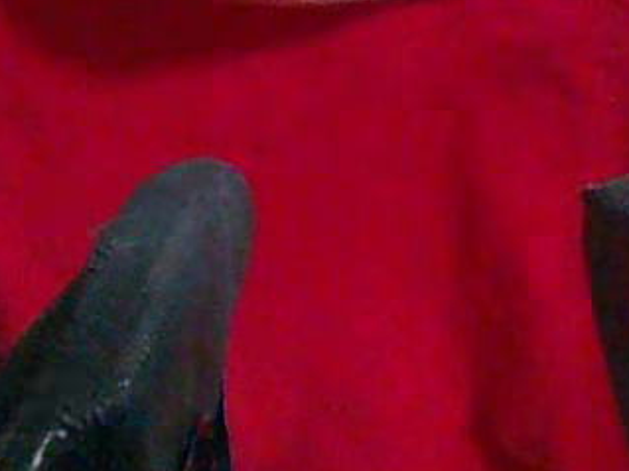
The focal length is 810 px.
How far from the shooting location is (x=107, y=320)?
0.069m

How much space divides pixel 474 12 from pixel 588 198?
174 millimetres

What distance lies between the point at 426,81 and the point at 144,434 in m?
0.225

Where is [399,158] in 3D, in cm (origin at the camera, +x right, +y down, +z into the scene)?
(3.1, -2.8, 29.1)

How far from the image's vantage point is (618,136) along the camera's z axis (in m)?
0.261

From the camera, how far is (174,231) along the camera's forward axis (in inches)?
3.13

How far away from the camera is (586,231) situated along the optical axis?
9.9 centimetres

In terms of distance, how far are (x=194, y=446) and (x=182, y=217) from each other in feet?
0.071

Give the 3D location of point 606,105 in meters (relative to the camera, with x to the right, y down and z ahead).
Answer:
(0.096, -0.042, 0.258)

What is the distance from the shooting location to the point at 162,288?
0.072 metres

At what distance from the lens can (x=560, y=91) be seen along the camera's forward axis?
261 mm

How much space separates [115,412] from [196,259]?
0.78 inches

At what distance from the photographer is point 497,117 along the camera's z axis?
0.274 metres

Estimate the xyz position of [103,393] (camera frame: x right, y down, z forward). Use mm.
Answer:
(-16, 12, 64)

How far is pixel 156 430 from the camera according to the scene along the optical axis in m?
0.068

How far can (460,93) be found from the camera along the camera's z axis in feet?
0.897
